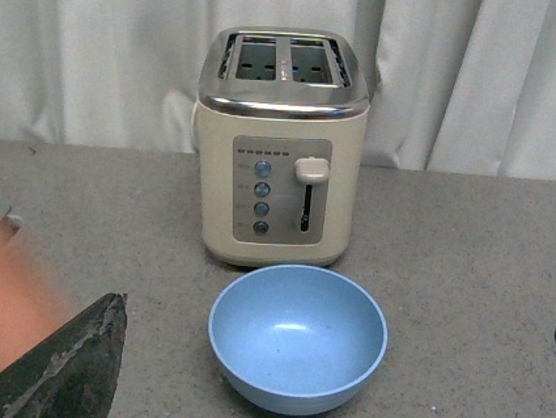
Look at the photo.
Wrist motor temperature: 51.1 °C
Q1. Which is the closer of the two, pixel (329, 323) or pixel (501, 231)?
A1. In the depth comparison of pixel (329, 323) and pixel (501, 231), the closer one is pixel (329, 323).

Q2. Camera-to-pixel (437, 125) range (cm)?
A2. The photo places pixel (437, 125) at a depth of 69.1 cm.

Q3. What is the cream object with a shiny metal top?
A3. It is a two-slot toaster.

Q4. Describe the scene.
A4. A cream toaster with a metal top stands on a speckled grey surface, with an empty light blue bowl in front of it. A white curtain hangs behind them. A dark, textured gripper finger and a blurry orange-pink shape appear at the left edge.

Q5. Estimate the distance between the camera and pixel (42, 0). (Unit: cm)
A5. Measured from the camera, pixel (42, 0) is 64.9 cm away.

Q6. How far away does the blue bowl at (298, 337) sit from the point where this was shot (cm)?
A6. Relative to the camera, the blue bowl at (298, 337) sits at a depth of 44.6 cm.

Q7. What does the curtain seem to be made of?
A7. Thin white fabric

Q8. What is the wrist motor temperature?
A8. 51.1 °C

